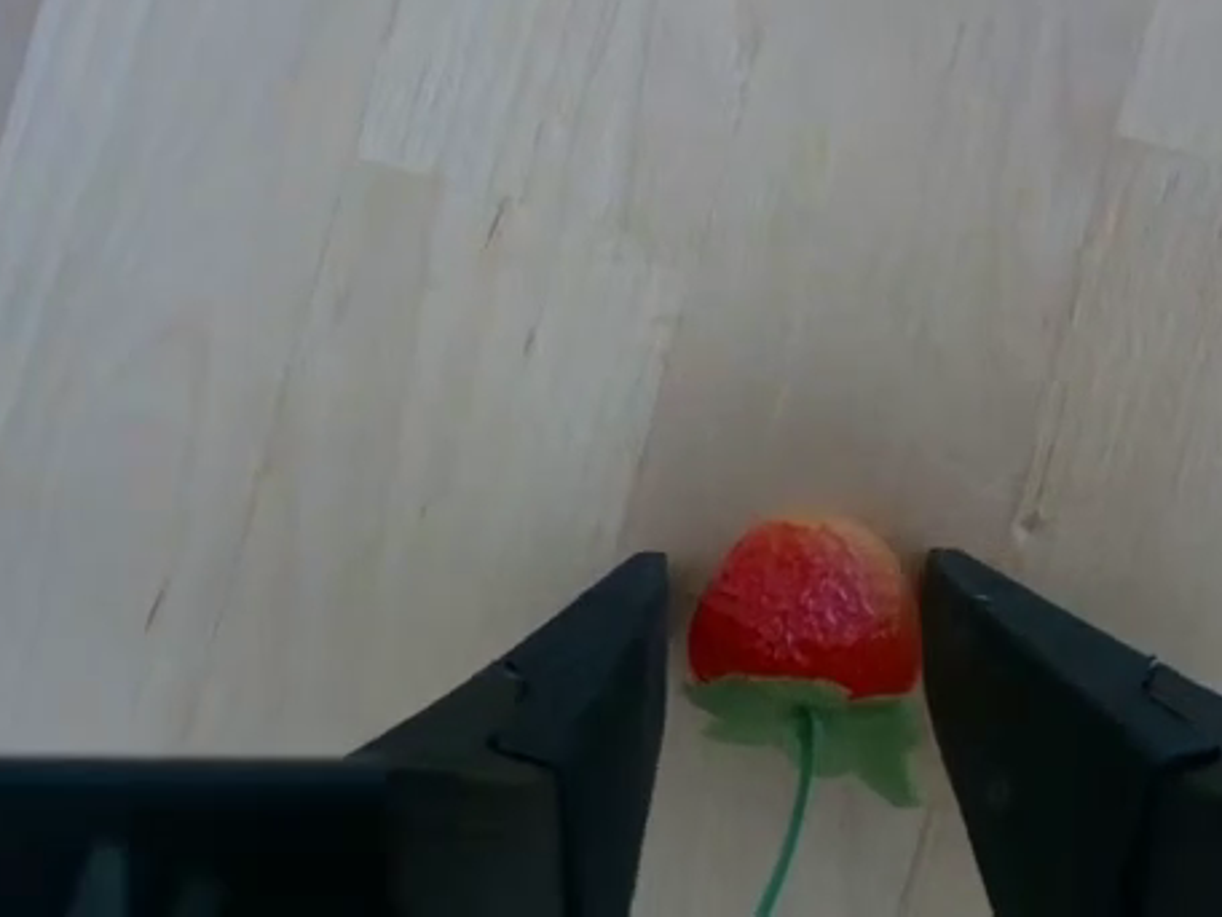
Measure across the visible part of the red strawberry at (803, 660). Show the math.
True size ≈ 2.7 cm
Endpoints: (801, 762), (808, 518)
Apparent size = sqrt((808 - 801)^2 + (762 - 518)^2) = 244 px
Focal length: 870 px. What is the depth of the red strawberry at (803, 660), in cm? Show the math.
Distance = focal length * true size / apparent size = 870 * 2.7 / 244 = 9.6 cm
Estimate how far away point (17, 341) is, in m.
0.100
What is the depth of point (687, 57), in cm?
9.9
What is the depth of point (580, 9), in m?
0.101
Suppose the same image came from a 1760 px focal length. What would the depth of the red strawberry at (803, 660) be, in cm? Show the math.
Distance = focal length * true size / apparent size = 1760 * 2.7 / 244 = 19.5 cm
